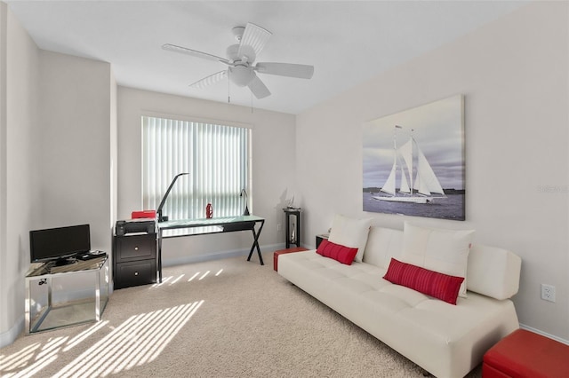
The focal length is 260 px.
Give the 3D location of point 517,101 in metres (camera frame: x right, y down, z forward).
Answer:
(1.88, -0.71, 2.11)

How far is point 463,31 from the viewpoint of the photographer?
7.73ft

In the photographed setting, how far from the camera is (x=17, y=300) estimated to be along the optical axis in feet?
7.24

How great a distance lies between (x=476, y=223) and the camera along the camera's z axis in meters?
2.37

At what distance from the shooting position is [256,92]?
2820 mm

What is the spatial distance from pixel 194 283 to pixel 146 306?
2.21ft

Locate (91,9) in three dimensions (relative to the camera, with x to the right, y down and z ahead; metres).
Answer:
(-1.53, -1.42, 2.06)

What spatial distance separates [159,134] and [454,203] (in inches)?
154

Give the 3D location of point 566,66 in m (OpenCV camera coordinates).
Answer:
(2.02, -0.87, 1.87)

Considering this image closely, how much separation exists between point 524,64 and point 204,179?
3979 mm

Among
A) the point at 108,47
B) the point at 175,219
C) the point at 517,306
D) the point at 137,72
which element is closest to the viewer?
the point at 517,306

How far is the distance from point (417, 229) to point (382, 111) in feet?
5.17

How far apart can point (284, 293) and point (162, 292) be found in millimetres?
1419

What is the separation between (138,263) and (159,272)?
286mm

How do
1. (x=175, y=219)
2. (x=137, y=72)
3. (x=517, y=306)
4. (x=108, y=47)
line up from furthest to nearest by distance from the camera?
(x=175, y=219)
(x=137, y=72)
(x=108, y=47)
(x=517, y=306)

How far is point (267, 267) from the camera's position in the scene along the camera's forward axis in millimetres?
3898

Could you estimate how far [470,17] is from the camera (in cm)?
217

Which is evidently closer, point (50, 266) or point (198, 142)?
point (50, 266)

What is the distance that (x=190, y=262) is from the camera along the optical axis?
13.4ft

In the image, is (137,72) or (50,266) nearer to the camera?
(50,266)

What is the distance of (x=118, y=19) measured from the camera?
7.21 feet

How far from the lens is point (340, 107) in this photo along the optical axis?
3.91 meters

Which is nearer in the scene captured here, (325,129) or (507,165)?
(507,165)
